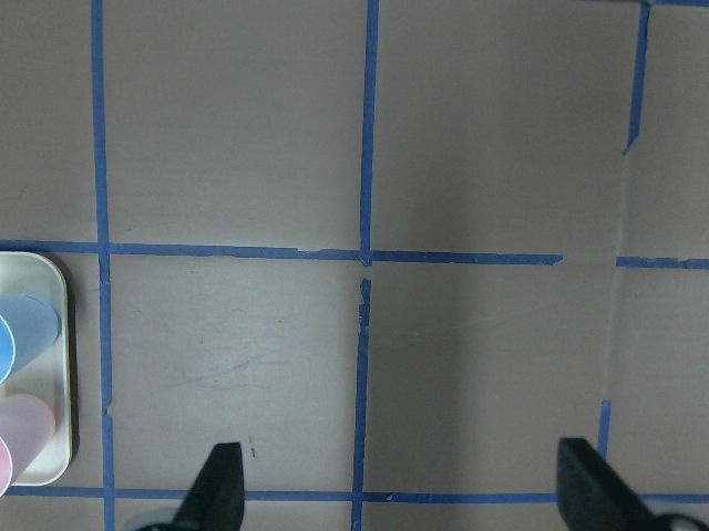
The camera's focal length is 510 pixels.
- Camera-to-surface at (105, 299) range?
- 471 mm.
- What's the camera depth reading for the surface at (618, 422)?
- 503 mm.
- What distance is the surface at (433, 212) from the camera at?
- 472 mm.
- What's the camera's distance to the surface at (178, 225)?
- 466 mm.
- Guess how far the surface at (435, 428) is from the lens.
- 497 mm.
